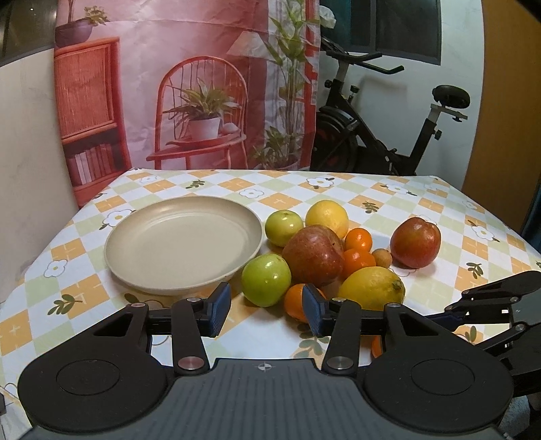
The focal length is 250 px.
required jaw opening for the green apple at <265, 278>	4.2 cm
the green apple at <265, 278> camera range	21.6 cm
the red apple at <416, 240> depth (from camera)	25.9 cm
